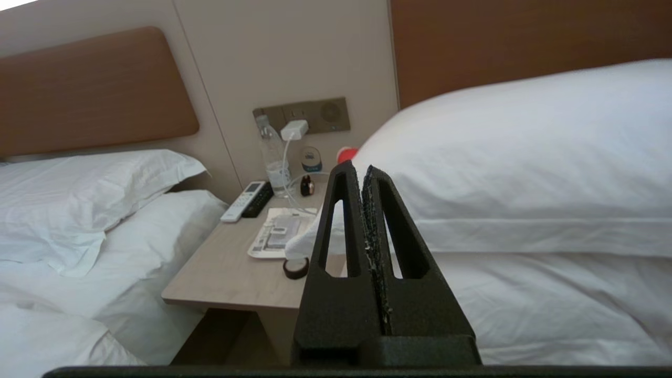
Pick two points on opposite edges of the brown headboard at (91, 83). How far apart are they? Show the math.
Physical size ≈ 34.3 cm
Opposite edges: (86, 40), (100, 146)
Apparent size = √((100 - 86)² + (146 - 40)²) = 107 px
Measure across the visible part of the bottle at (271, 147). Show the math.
Physical size ≈ 24.8 cm
Opposite edges: (263, 115), (285, 196)
Apparent size = √((285 - 263)² + (196 - 115)²) = 84 px
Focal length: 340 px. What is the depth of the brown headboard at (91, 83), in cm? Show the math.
Depth = focal length · physical size / apparent size = 340 · 34.3 / 107 = 109.0 cm
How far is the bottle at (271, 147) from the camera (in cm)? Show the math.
Depth = focal length · physical size / apparent size = 340 · 24.8 / 84 = 100.4 cm
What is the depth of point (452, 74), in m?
0.778
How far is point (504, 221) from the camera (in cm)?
44.8
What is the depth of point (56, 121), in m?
1.122
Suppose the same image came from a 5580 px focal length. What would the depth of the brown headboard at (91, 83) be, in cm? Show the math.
Depth = focal length · physical size / apparent size = 5580 · 34.3 / 107 = 1788.7 cm
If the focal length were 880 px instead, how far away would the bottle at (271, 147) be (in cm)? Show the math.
Depth = focal length · physical size / apparent size = 880 · 24.8 / 84 = 259.8 cm
